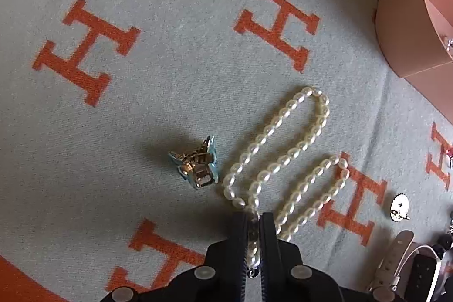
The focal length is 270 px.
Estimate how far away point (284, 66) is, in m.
0.142
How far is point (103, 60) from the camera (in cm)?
11.0
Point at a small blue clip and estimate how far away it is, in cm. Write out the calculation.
Position in the image: (196, 166)
Edges: (179, 172), (217, 157)
Size in pixels = √((217 - 179)² + (172 - 157)²) = 41 px
Actual size ≈ 1.7 cm
Distance = focal length × actual size / size in pixels = 270 × 1.7 / 41 = 11.2 cm
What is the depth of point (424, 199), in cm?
17.9
